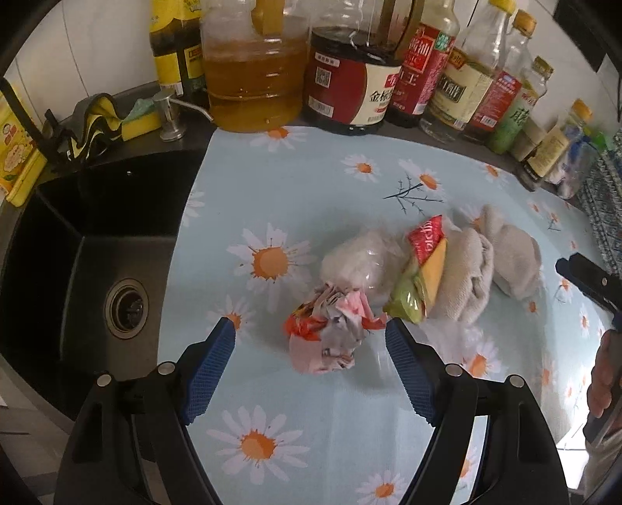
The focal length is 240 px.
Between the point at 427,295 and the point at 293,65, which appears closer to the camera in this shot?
the point at 427,295

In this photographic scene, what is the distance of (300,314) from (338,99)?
209mm

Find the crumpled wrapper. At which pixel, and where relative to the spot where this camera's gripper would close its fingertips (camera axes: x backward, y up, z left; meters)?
(327, 330), offset (0.020, 0.001, -0.007)

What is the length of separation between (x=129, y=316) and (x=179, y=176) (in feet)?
0.957

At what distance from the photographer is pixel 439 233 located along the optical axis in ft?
0.431

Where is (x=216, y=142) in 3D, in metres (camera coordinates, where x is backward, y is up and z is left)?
(-0.221, 0.126, 0.103)

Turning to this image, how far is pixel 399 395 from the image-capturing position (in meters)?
0.144

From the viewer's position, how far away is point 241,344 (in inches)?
5.91

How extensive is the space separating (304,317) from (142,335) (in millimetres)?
351

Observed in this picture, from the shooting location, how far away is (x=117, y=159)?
211 millimetres

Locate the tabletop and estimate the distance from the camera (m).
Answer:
(311,187), 0.208 m

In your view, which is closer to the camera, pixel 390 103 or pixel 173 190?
pixel 390 103

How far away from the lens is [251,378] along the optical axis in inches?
5.59

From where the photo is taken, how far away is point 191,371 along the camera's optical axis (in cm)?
6.8

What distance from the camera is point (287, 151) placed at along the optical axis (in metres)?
0.224

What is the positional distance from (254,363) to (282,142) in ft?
0.685

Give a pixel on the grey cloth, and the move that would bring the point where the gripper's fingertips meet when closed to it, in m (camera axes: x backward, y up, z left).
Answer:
(478, 268), offset (-0.003, 0.029, -0.111)

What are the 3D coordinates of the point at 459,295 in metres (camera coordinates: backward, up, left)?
(-0.133, -0.023, -0.095)

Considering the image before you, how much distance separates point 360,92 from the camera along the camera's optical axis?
0.190 m

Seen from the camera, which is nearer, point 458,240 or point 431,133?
point 458,240
